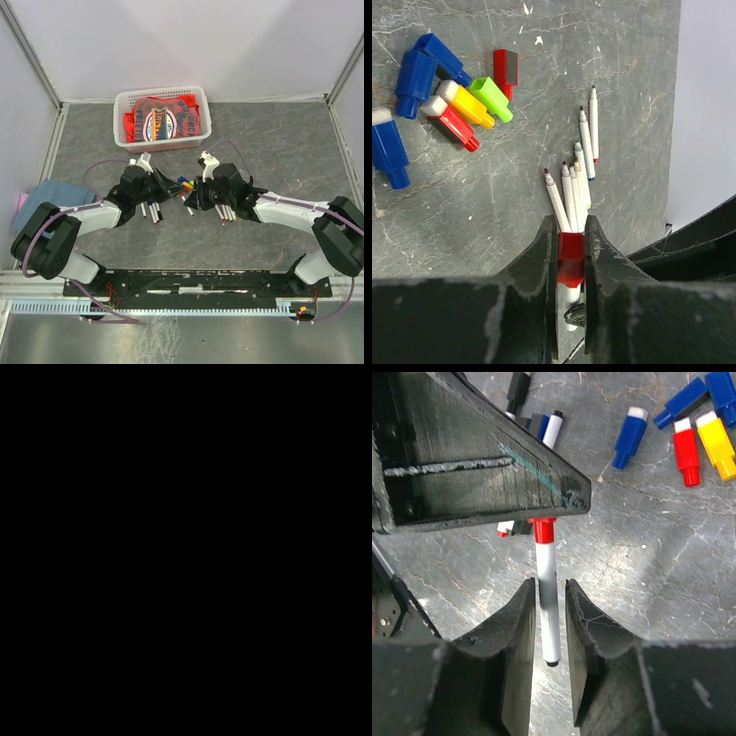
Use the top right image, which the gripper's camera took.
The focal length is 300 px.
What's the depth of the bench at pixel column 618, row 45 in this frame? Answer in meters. Close to 0.376 m.
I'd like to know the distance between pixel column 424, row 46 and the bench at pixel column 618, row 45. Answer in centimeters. Best guess: 28.5 cm.
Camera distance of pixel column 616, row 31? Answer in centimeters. Approximately 36.6 cm.
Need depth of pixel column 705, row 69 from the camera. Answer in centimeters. 63.7 cm, roughly.
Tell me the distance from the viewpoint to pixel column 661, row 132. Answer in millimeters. Looks like 591 mm.
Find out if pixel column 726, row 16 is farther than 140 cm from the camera no
